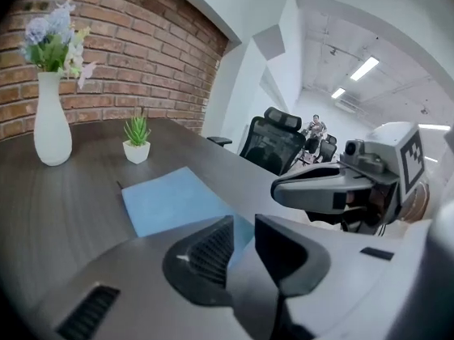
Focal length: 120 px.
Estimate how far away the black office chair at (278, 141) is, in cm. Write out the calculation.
Real span ≈ 50.2 cm
Endpoints: (250, 127), (298, 151)
Span in the image = sqrt((298 - 250)^2 + (151 - 127)^2) = 54 px
Distance = focal length * real span / span in the image = 120 * 50.2 / 54 = 111.6 cm
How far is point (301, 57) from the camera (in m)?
2.494
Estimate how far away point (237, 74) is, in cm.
80.9
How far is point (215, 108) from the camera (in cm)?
93.9
